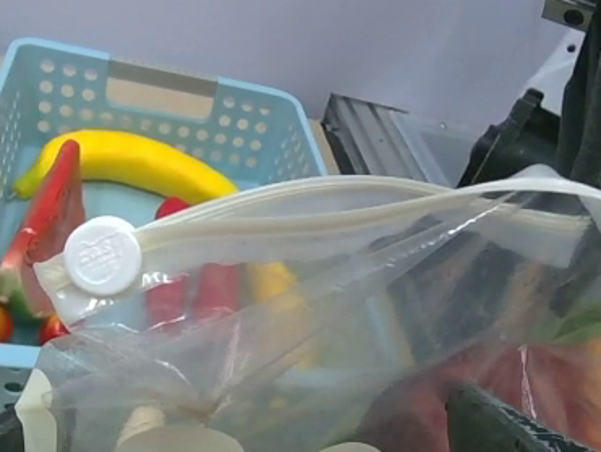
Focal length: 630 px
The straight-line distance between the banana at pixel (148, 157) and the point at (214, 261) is 35.0 centimetres.
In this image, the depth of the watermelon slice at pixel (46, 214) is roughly 34.4 centimetres.
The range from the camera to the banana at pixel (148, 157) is 46.7 centimetres.
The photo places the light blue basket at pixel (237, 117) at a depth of 50.5 centimetres.
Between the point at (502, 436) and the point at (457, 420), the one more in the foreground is the point at (502, 436).
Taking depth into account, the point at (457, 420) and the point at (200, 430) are 5.7 centimetres apart.
